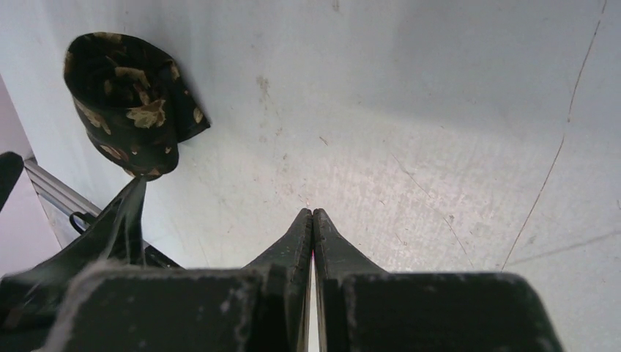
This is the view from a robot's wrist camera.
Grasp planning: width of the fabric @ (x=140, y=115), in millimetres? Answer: 81
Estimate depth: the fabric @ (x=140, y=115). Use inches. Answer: 8.7
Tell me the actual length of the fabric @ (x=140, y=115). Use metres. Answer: 0.120
